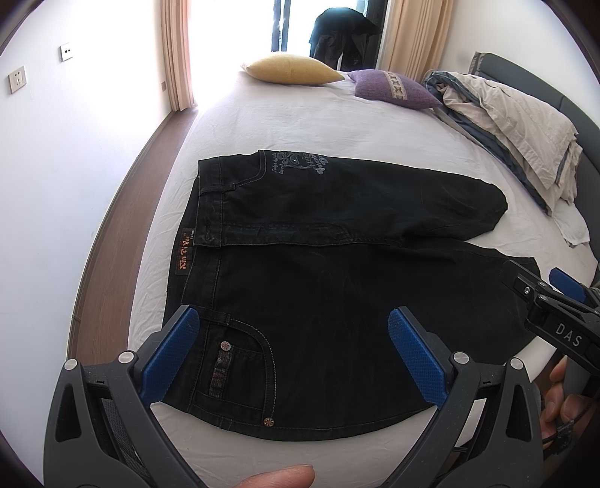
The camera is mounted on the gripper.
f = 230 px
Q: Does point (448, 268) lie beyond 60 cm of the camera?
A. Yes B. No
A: B
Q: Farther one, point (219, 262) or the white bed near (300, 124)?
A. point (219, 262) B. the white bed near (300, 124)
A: B
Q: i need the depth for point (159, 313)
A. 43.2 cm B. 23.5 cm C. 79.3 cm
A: B
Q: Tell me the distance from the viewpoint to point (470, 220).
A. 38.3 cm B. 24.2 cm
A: A
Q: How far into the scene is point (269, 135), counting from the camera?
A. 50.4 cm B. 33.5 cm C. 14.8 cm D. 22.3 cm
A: A
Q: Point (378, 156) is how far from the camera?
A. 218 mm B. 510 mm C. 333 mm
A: B
